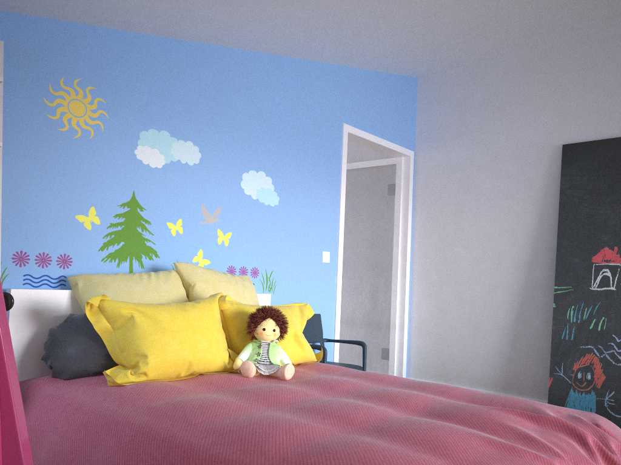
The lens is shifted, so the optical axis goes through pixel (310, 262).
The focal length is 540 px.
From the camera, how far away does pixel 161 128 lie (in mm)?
2938

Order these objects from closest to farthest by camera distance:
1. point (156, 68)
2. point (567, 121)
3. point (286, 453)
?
point (286, 453) < point (156, 68) < point (567, 121)

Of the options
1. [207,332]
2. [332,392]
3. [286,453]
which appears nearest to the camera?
[286,453]

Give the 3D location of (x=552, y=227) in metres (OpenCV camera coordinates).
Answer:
(1.84, -0.26, 4.08)

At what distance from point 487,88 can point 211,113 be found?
2507 millimetres

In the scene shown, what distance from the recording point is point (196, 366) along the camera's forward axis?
88.9 inches

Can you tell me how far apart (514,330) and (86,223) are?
3222 mm

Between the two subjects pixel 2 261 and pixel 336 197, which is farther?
pixel 336 197

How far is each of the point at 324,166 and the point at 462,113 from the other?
4.89 feet

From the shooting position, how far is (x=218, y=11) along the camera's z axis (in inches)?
104

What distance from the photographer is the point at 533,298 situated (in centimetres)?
414

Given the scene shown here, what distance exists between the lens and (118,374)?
2100mm

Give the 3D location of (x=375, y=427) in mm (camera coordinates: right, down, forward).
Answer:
(196, 501, 1627)

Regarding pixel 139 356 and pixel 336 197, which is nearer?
pixel 139 356

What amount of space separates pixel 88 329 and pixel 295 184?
1875mm

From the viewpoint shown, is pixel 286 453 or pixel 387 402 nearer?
pixel 286 453

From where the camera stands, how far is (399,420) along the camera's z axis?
1.70 meters

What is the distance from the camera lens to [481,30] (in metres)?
3.54

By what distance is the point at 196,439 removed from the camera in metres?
1.52

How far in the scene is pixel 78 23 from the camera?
2592 mm

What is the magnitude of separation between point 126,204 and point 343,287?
9.11ft

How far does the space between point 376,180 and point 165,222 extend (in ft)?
8.46

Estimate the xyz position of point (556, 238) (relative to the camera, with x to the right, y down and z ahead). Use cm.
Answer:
(186, -18, 406)
